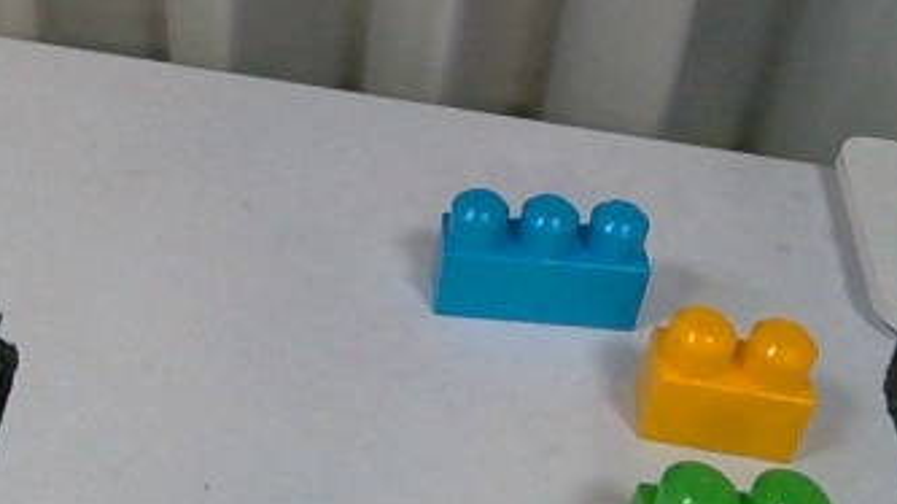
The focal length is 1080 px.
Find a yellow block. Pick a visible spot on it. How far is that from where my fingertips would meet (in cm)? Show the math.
Where the fingertips would meet: pixel (441, 337), depth ≈ 10.2 cm
Yellow block: pixel (715, 389), depth ≈ 43.1 cm
Forward = object depth − fingertip depth = 43.1 − 10.2 = 32.9 cm
Right of the fingertips ≈ 14.3 cm
Down from the fingertips ≈ 8.1 cm
Straight-line distance = √(forward² + right² + down²) = √(32.9² + 14.3² + 8.1²) = 36.8 cm
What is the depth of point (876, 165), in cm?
63.1
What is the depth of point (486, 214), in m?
0.489
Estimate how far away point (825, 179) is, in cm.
64.2
